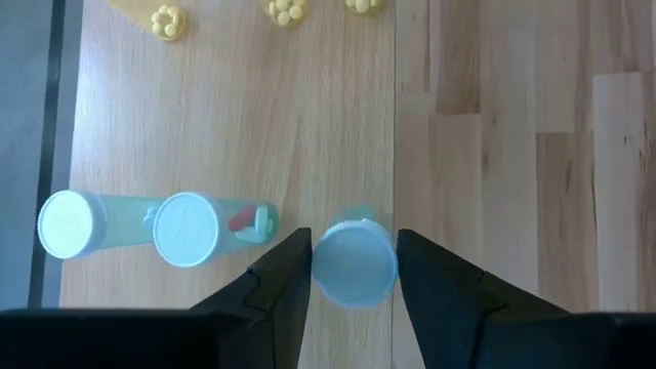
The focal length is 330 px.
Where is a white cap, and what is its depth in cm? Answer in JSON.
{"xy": [72, 223], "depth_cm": 12.6}
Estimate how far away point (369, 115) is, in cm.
16.6
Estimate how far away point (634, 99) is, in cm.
26.7
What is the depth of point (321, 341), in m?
0.163
